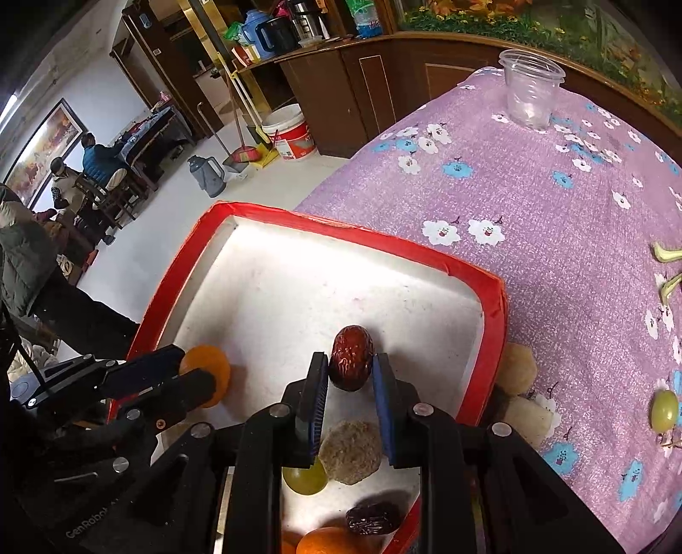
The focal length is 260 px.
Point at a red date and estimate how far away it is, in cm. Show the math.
Pixel: (351, 356)
Opposite edges: (345, 390), (357, 325)
Apparent size = √((357 − 345)² + (390 − 325)²) = 66 px
Actual size ≈ 3.2 cm
Depth = focal length × actual size ÷ apparent size = 260 × 3.2 ÷ 66 = 12.6 cm
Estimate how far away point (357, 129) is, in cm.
121.6
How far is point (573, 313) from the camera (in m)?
0.118
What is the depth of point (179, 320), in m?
0.173
